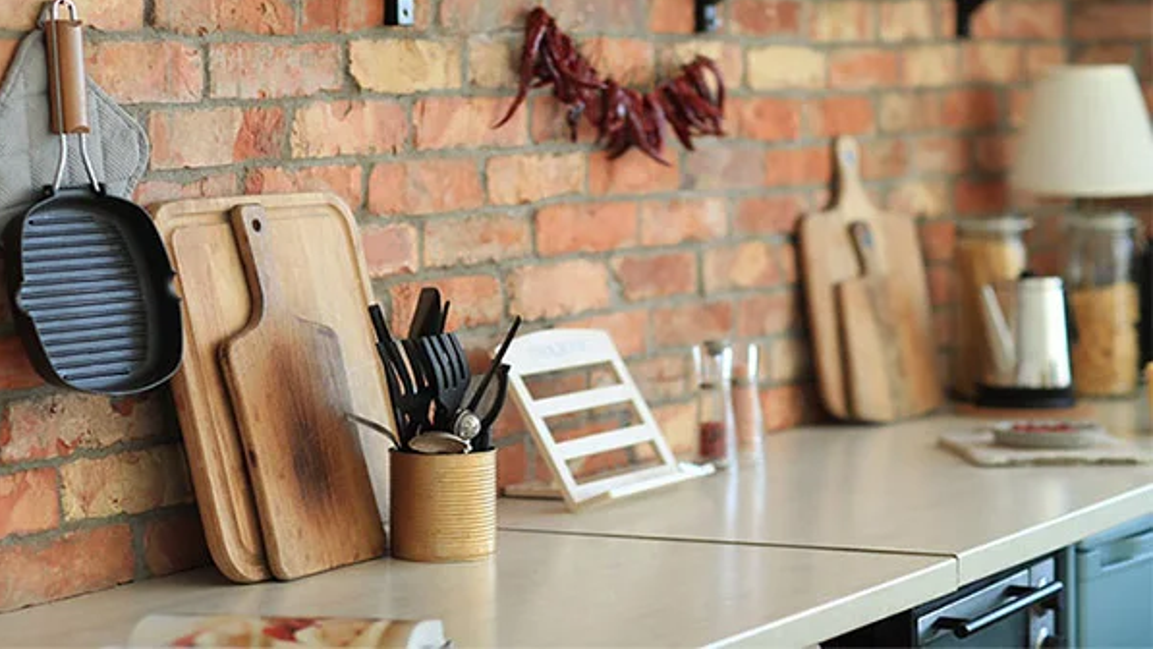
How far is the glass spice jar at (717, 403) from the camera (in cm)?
295.1
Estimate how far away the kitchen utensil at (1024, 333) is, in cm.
341.8
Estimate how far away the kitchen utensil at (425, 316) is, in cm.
234.4
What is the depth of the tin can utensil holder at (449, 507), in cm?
228.9
